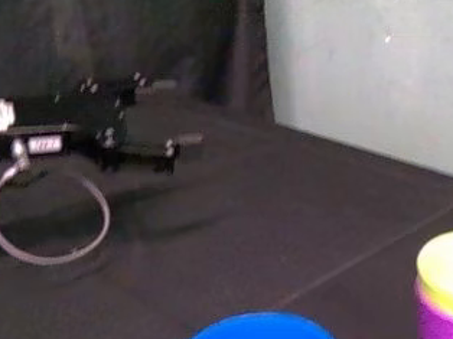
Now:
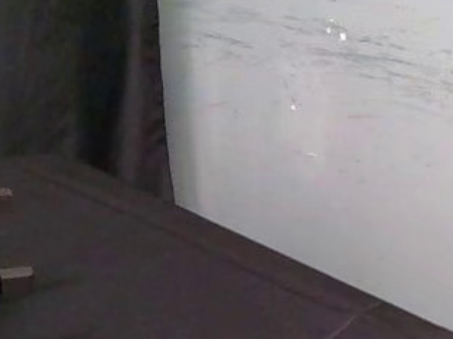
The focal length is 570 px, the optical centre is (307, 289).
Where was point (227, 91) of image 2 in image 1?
[323, 32]
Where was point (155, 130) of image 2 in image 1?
[259, 73]
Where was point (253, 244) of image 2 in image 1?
[362, 150]
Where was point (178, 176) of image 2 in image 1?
[277, 121]
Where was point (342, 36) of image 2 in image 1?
out of view
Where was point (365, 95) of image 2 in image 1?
out of view
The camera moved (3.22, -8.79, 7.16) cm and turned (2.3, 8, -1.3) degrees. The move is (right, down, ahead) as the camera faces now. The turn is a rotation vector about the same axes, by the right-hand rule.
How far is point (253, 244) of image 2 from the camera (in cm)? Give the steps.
In image 1: (362, 150)
Lens distortion: small
Without the rotation = (362, 150) rotated by (-2.3, -8, 1.3) degrees = (285, 175)
Parallax in y = 175 − 244 = -69 px
Pixels from centre = 175 − 289 = -114 px
Depth = (focal length × move down − pixels from centre × move ahead) ÷ parallax = (570 × (-8.79) − (-114) × 7.16) ÷ (-69) = (-5010.3 − (-816.24)) ÷ (-69) = -4194.06 ÷ (-69) = 60.8 cm
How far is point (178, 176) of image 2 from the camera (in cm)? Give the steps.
In image 1: (277, 121)
Lens distortion: small
Without the rotation = (277, 121) rotated by (-2.3, -8, 1.3) degrees = (200, 141)
Parallax in y = 141 − 176 = -35 px
Pixels from centre = 141 − 289 = -148 px
Depth = (focal length × move down − pixels from centre × move ahead) ÷ parallax = (570 × (-8.79) − (-148) × 7.16) ÷ (-35) = (-5010.3 − (-1059.68)) ÷ (-35) = -3950.62 ÷ (-35) = 112.9 cm
